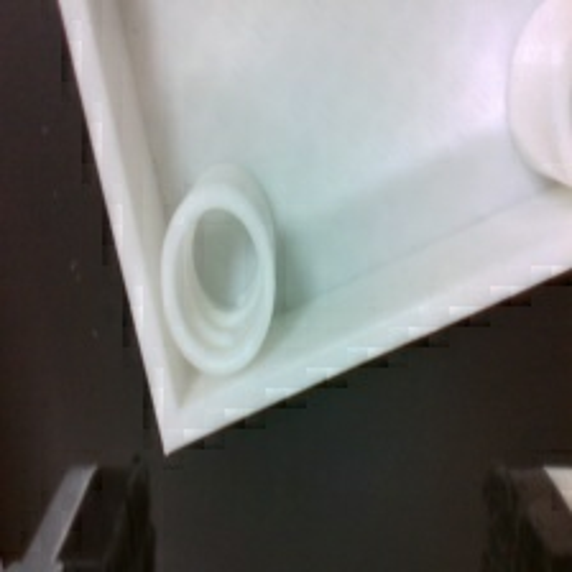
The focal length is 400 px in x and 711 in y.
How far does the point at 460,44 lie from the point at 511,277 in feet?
0.150

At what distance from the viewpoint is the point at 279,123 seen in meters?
0.136

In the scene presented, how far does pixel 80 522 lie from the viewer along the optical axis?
0.070 metres

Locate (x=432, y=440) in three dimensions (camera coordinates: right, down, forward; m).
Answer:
(0.056, 0.035, 0.160)

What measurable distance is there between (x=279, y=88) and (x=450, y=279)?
0.212 feet

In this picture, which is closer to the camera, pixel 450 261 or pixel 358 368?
pixel 450 261

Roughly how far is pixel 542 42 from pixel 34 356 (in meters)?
0.188

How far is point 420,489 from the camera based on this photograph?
6.43 inches

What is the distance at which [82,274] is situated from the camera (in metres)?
0.145

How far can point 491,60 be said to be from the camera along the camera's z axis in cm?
13.4

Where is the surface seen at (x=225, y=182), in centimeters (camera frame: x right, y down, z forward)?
(-1.9, -1.7, 12.1)

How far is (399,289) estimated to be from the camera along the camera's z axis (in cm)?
13.1

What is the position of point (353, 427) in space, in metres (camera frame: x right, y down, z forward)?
(0.025, 0.032, 0.158)

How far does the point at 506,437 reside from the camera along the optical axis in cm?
16.1

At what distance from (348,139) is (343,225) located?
0.056ft

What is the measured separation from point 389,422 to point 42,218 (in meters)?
0.134

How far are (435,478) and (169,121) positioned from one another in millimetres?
127

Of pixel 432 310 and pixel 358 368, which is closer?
pixel 432 310

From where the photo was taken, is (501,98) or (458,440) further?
(458,440)

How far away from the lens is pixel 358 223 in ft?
0.467

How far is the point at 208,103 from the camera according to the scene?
0.440ft
